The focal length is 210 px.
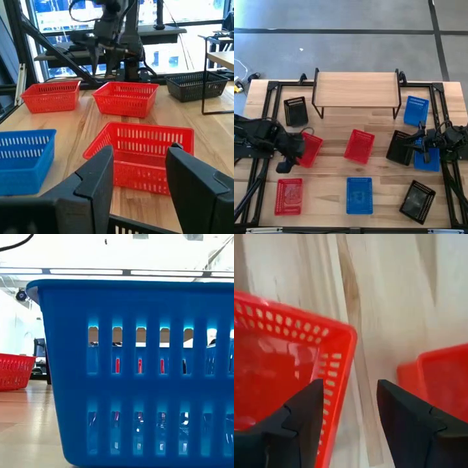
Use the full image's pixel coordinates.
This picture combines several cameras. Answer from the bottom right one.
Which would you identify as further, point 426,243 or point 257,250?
point 426,243

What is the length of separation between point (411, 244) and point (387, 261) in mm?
38

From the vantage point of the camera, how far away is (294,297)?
0.193 metres

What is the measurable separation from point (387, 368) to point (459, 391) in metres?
0.090

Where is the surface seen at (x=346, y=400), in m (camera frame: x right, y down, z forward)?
(-0.005, 0.048, 0.205)

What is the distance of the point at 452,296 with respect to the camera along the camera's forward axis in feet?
0.842

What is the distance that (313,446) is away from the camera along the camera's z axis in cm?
7.6

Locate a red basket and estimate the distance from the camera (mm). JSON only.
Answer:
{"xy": [237, 364], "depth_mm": 170}

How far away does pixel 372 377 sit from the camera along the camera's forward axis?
0.708 ft

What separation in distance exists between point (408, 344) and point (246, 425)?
17.7 centimetres

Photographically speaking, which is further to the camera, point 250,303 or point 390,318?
point 390,318

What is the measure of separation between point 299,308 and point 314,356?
0.047 meters

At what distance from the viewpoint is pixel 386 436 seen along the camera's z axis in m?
0.094

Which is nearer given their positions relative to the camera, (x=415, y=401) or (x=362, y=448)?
(x=415, y=401)

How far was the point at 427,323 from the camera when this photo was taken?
24.3 centimetres

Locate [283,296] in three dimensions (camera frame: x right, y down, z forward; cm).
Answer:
(-6.3, -5.0, 18.9)

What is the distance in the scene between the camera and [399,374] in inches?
8.71

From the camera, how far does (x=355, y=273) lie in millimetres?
216
